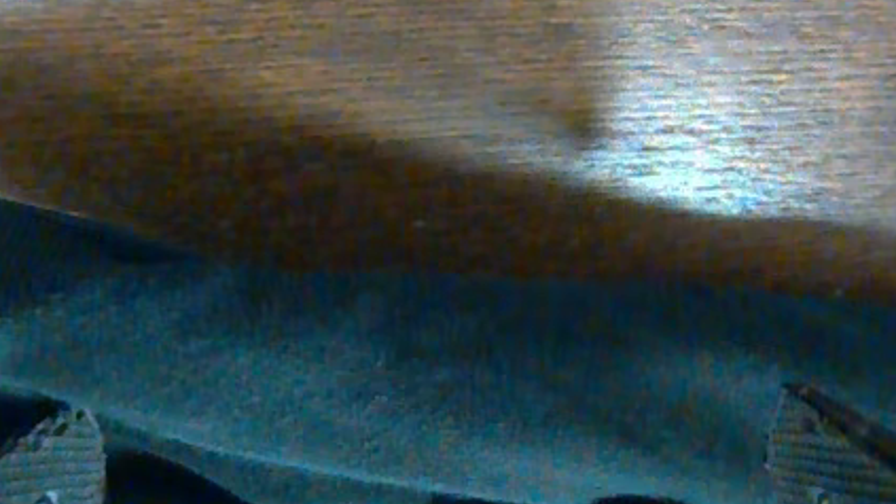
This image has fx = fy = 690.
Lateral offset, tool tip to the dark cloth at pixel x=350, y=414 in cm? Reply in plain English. Best guess: 1.4 centimetres to the left.
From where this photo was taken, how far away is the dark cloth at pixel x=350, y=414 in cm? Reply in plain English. Close to 11.0 centimetres.
